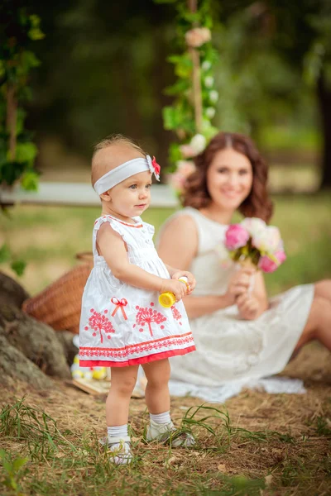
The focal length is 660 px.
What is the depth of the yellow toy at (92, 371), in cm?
359.6
